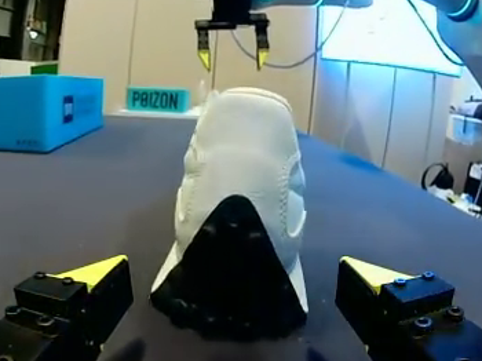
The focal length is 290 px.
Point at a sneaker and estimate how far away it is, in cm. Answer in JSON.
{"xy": [238, 172], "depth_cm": 12.3}
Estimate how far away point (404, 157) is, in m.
2.425
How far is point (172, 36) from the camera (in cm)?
230.7
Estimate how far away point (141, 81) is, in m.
2.389
